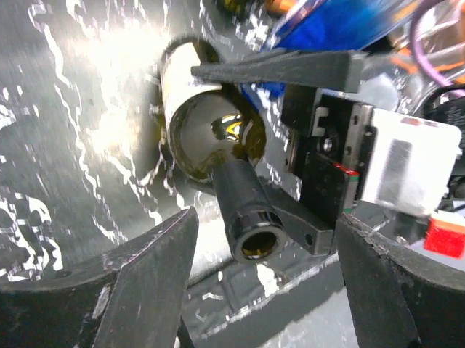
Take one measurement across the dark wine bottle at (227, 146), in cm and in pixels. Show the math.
Physical span ≈ 6.8 cm
Endpoints: (185, 173), (263, 124)
Span in pixels = √((263 − 185)² + (173 − 124)²) = 92 px
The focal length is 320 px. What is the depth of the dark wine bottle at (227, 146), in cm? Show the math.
Depth = focal length × physical span ÷ span in pixels = 320 × 6.8 ÷ 92 = 23.7 cm
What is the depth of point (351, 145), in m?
0.198
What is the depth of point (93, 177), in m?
0.337
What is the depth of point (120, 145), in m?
0.352
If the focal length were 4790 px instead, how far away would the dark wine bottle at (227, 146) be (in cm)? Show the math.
Depth = focal length × physical span ÷ span in pixels = 4790 × 6.8 ÷ 92 = 354.0 cm
